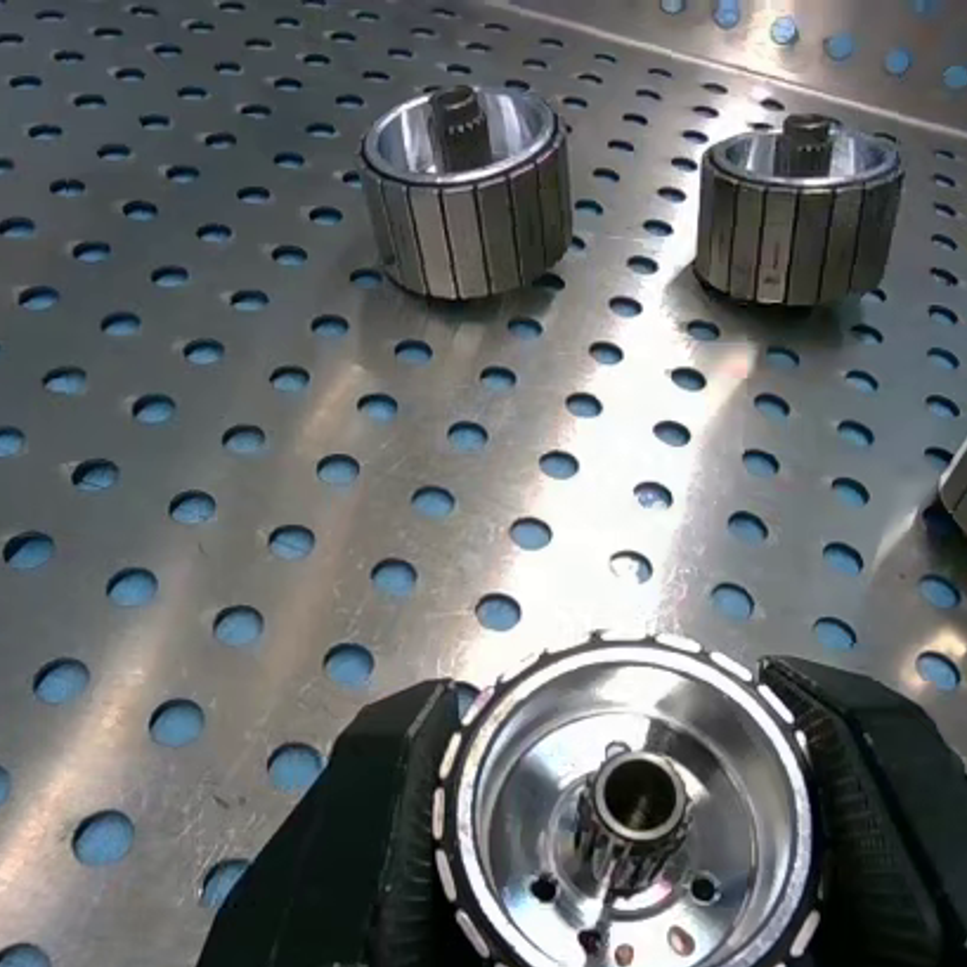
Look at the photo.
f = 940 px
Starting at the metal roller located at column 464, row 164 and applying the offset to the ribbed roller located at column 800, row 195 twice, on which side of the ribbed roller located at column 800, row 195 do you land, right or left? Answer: Right
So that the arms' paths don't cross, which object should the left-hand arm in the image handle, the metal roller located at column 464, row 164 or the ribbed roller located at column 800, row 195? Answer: The metal roller
